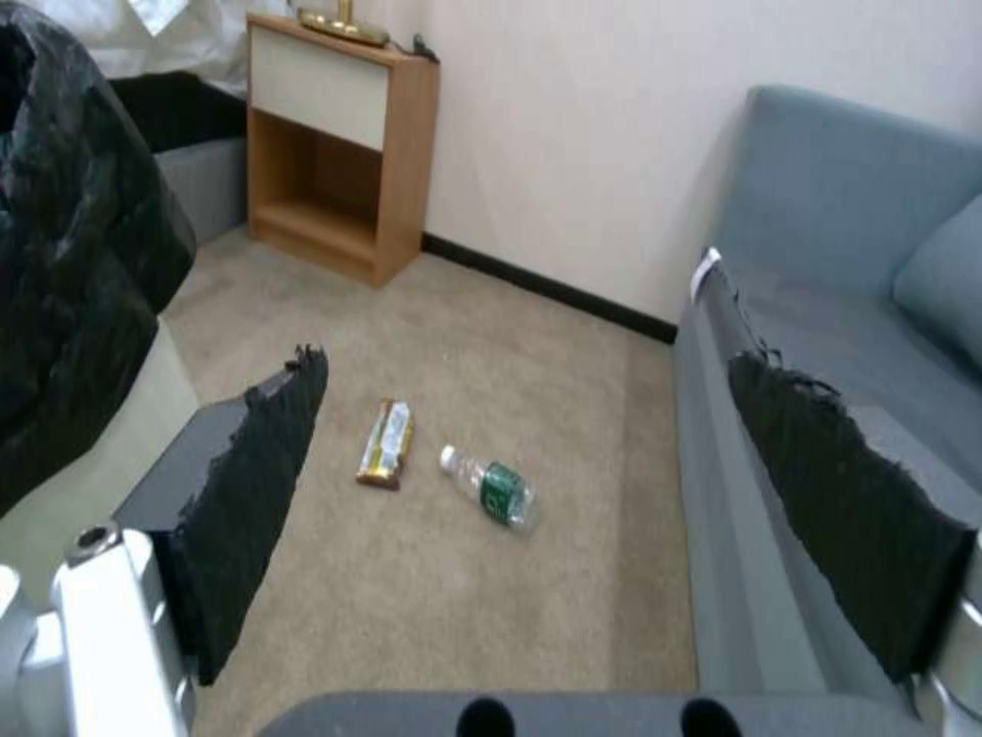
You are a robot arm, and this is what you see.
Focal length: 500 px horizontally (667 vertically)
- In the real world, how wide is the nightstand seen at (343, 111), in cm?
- 48.8 cm.
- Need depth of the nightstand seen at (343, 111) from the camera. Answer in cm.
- 120.5 cm.
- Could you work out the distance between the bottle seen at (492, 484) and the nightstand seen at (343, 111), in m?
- 0.817 m.
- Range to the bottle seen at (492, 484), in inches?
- 31.9 in.
